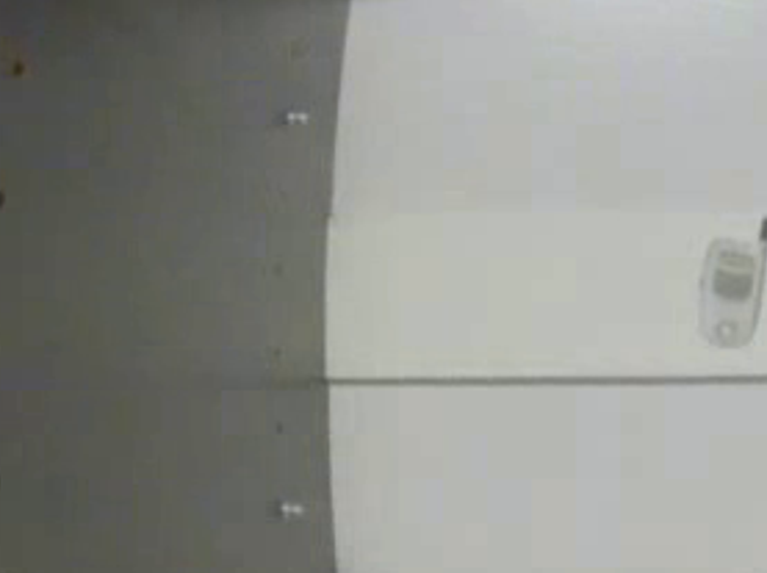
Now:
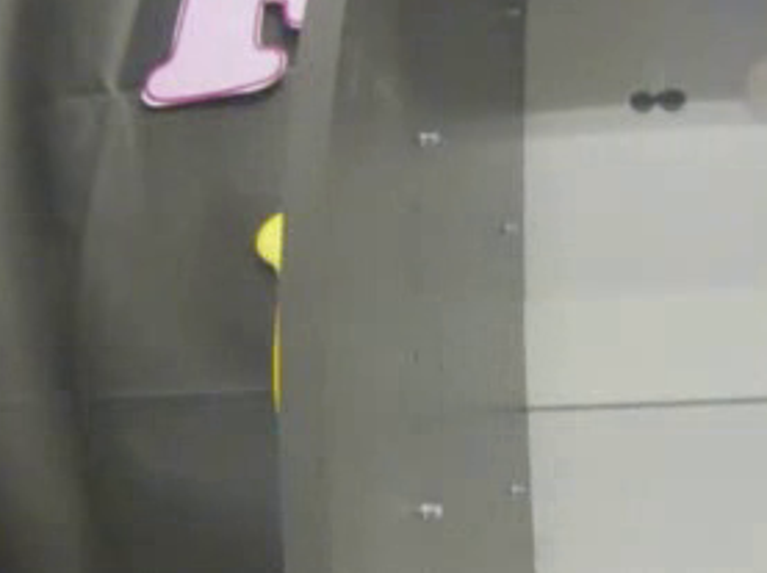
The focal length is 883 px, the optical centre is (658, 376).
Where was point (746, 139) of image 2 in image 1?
[665, 6]
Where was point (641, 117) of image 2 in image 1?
out of view
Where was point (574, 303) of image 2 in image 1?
[399, 229]
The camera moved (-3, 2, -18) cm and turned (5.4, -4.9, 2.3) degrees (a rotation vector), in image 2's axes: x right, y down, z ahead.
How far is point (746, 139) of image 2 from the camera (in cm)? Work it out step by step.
In image 1: (665, 6)
Lens distortion: too large to triangulate
Depth by eye ≈ 58.8 cm
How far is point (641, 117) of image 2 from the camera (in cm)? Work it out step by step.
In image 1: out of view, so can't triangulate
Depth by eye ≈ 59.4 cm
